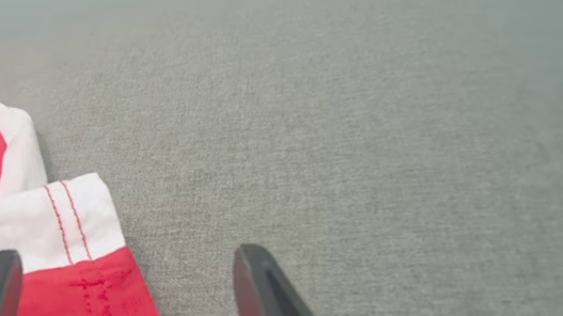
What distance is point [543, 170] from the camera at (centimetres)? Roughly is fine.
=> Approximately 17 cm.
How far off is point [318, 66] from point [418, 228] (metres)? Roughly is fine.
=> 0.10 m or so.
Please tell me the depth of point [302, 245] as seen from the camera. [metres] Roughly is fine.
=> Depth: 0.16 m.
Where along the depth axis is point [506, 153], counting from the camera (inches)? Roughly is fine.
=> About 7 in from the camera.
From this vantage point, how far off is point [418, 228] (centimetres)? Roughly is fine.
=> 16 cm from the camera.
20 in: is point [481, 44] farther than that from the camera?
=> no
